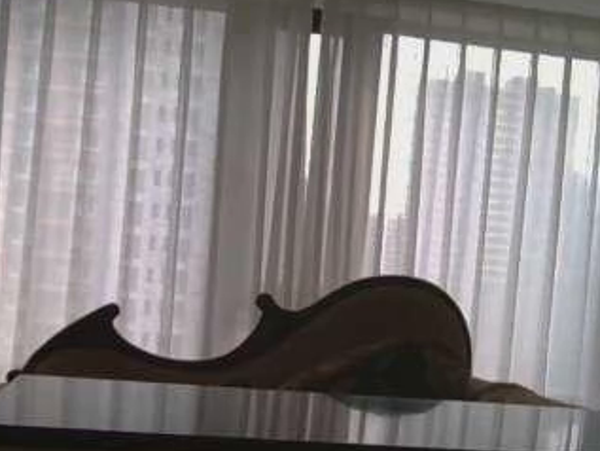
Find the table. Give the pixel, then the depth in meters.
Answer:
[334, 427], 1.131 meters

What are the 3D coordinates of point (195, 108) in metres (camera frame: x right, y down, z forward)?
(-0.455, -0.498, 3.274)

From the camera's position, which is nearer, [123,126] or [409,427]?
[409,427]

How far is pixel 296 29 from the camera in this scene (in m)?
3.408

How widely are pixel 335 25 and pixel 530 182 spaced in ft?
3.801

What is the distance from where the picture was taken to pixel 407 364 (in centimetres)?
251.5

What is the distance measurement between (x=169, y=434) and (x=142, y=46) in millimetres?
2526

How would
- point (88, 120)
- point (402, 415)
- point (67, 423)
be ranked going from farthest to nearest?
point (88, 120) → point (402, 415) → point (67, 423)

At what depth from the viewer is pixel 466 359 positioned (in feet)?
9.191

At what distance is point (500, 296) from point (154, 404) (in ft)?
8.730

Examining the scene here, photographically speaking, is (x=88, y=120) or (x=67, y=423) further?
(x=88, y=120)

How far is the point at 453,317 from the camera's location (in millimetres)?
2813

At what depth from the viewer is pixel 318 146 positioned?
3.417 metres

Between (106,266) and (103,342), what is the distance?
0.654 m

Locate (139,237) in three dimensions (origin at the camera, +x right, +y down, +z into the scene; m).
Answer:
(-0.695, 0.053, 3.184)

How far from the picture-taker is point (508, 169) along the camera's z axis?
142.45 inches

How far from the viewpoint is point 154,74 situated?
3.240m

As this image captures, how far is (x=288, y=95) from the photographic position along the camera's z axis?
338.3 cm
